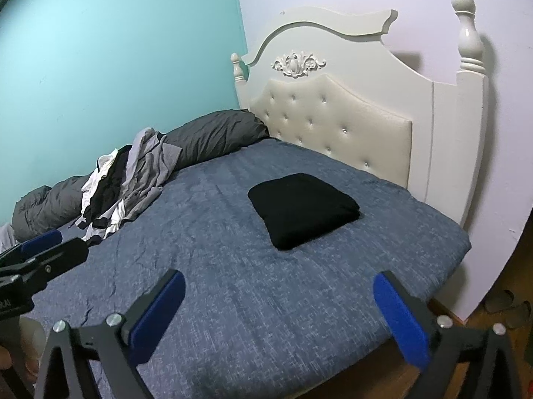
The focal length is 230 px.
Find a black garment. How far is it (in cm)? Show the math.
Position in the image: (299, 208)
Endpoints: (264, 220), (337, 189)
Span in pixels = sqrt((337 - 264)**2 + (220 - 189)**2) = 79 px
Actual span ~ 20.4 cm
Distance = focal length * actual span / span in pixels = 230 * 20.4 / 79 = 59.4 cm
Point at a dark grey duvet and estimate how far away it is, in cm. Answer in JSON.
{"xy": [266, 323], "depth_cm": 36.0}
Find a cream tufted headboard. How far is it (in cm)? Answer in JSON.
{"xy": [326, 88], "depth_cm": 70.2}
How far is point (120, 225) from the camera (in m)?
0.760
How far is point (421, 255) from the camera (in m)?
0.395
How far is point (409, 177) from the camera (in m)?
0.572
